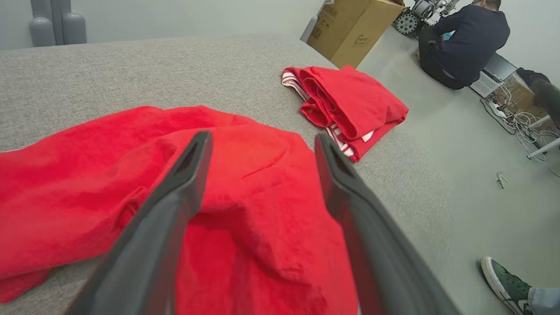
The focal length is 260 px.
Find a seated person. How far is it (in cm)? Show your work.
Pixel: (468, 45)
Opposite edges: (450, 14), (485, 66)
Apparent size = √((485 − 450)² + (66 − 14)²) = 63 px
True size ≈ 40.4 cm
Distance = focal length × true size / apparent size = 260 × 40.4 / 63 = 166.7 cm
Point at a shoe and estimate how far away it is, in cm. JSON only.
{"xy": [504, 284], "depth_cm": 66.9}
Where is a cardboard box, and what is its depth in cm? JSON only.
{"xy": [356, 19], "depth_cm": 95.1}
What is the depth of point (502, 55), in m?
2.051
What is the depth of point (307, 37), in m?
1.068
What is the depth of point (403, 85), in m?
1.483
